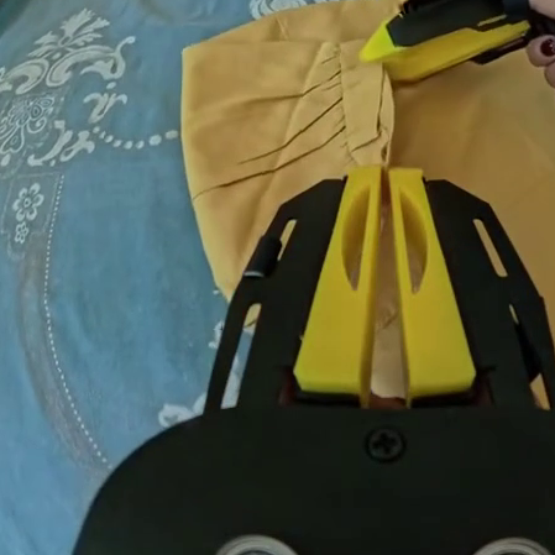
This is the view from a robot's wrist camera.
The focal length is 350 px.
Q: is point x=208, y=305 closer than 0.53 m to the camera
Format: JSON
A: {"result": true}
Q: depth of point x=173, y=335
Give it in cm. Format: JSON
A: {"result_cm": 22.1}
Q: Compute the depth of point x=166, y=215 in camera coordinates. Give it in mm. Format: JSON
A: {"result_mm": 248}
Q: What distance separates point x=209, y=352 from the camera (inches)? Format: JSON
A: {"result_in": 8.4}
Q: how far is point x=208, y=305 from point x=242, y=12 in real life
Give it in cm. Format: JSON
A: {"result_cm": 31.7}
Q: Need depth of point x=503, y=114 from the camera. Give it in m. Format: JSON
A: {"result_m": 0.218}
